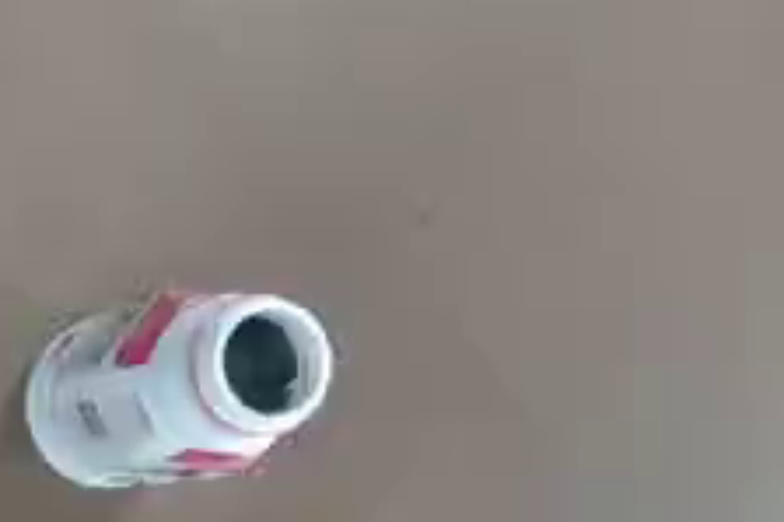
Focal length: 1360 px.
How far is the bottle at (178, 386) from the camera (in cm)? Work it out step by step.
True span ≈ 5.6 cm
Opposite edges: (166, 296), (191, 477)
Span in pixels = √((191 - 166)² + (477 - 296)²) = 183 px
Depth = focal length · true span / span in pixels = 1360 · 5.6 / 183 = 41.6 cm
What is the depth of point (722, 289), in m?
0.691
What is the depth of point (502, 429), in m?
0.622
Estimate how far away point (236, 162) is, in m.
0.597
